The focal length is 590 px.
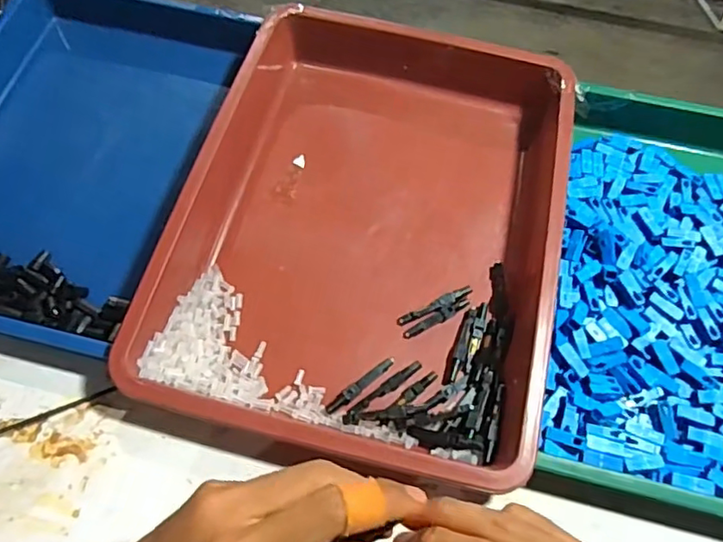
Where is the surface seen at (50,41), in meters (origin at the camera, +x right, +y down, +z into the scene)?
(-0.292, -0.216, 0.541)

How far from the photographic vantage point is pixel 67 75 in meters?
0.533

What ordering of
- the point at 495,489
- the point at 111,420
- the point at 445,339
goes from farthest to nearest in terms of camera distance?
the point at 445,339, the point at 111,420, the point at 495,489

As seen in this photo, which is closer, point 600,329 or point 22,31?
point 600,329

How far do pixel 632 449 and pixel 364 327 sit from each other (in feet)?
0.632

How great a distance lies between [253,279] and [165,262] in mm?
72

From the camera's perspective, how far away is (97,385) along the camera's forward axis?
0.399 meters

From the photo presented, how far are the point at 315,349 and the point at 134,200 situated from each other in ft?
0.638

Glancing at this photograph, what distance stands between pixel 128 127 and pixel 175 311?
0.636 ft

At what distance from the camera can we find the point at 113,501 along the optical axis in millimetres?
349

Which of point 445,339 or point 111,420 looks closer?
point 111,420

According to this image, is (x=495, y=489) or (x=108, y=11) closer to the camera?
(x=495, y=489)

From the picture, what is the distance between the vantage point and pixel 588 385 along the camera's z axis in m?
0.399

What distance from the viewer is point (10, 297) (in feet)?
1.396

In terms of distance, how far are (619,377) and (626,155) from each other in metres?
0.194

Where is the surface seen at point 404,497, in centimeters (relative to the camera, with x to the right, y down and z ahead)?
(1.8, 9.3, 24.6)

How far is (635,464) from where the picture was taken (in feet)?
1.228

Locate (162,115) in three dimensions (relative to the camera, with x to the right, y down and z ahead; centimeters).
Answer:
(-17.6, -13.9, 51.4)

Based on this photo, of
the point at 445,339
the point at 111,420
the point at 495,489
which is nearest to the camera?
the point at 495,489

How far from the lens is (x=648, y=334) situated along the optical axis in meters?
0.416

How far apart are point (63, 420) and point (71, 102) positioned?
289mm

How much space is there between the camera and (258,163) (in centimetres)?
48.6

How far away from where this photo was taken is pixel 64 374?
401mm
